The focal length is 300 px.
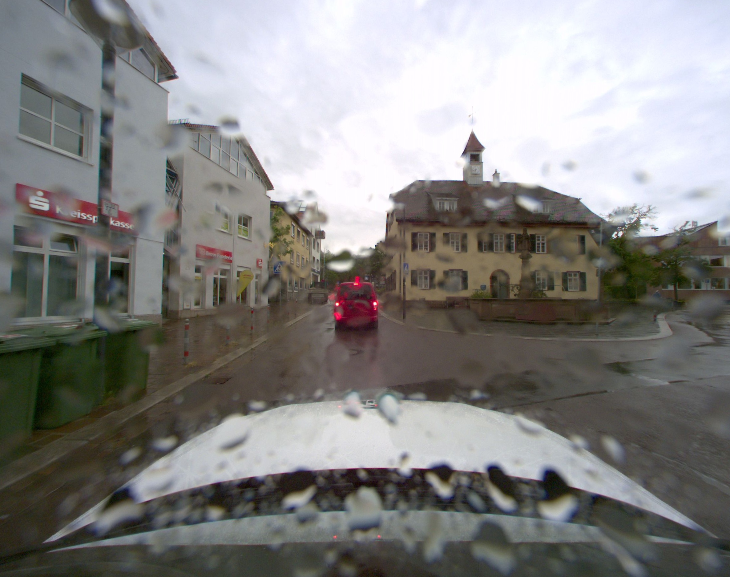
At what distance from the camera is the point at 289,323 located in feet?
44.3

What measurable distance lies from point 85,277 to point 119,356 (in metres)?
6.61

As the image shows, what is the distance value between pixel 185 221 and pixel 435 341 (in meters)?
13.7

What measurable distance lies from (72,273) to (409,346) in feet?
33.0

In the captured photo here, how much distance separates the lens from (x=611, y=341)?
851 centimetres

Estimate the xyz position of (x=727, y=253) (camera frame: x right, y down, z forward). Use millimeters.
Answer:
(50979, -4780, 40957)

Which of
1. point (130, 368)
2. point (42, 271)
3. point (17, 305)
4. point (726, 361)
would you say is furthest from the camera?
point (42, 271)

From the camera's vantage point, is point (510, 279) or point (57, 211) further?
point (510, 279)

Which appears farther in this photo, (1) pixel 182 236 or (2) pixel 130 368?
(1) pixel 182 236

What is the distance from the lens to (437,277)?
2441 centimetres

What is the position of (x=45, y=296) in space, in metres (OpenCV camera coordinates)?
(-8.51, 0.21, 8.13)

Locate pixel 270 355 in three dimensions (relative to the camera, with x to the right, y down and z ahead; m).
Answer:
(-3.75, 2.65, 12.01)

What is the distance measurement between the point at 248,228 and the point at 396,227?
1177cm

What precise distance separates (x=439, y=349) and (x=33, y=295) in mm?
10815

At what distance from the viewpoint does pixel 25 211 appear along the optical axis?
750cm

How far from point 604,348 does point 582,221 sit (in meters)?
21.4

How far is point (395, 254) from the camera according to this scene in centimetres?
2594

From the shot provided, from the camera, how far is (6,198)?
7240 millimetres

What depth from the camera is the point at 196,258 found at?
15.8 metres

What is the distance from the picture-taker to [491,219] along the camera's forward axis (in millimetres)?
24403

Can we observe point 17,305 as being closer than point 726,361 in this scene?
No

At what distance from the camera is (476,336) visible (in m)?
9.38

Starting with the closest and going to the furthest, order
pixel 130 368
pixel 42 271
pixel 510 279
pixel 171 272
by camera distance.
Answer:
1. pixel 130 368
2. pixel 42 271
3. pixel 171 272
4. pixel 510 279
